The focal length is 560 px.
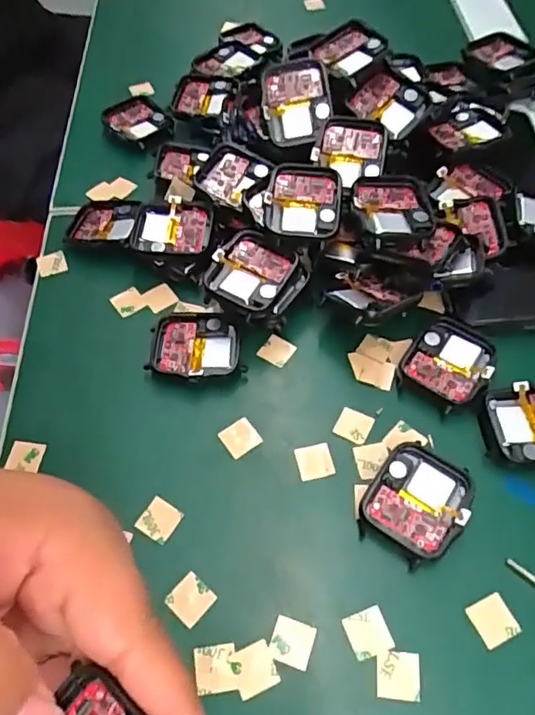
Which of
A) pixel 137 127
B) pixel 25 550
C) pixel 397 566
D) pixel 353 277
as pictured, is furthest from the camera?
pixel 137 127

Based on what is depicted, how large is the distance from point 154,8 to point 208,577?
2.421 feet

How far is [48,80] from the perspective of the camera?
2.052ft

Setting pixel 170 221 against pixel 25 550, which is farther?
pixel 170 221

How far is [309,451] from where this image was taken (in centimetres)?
25.1

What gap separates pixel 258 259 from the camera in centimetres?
27.9

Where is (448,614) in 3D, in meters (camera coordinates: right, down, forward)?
(0.069, 0.098, 0.215)

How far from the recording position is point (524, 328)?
28.4cm

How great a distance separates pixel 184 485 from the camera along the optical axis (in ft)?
0.808

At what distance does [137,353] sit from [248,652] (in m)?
0.147

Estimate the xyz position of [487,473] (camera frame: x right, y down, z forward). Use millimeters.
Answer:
(94, 50, 241)

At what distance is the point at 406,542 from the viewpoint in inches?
8.83

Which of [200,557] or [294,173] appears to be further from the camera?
[294,173]

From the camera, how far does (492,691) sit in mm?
201

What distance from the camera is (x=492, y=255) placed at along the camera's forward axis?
28.0 centimetres

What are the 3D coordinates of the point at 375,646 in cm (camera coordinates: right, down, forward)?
(4.0, 10.8, 20.9)

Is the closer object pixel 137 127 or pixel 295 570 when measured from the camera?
pixel 295 570

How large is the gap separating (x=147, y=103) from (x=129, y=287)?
0.151 meters

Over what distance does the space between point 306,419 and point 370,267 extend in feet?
0.271

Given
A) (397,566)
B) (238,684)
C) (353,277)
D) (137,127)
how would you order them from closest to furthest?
(238,684), (397,566), (353,277), (137,127)

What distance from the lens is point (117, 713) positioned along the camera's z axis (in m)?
0.156

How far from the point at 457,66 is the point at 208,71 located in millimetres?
169

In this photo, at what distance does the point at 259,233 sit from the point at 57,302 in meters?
0.116
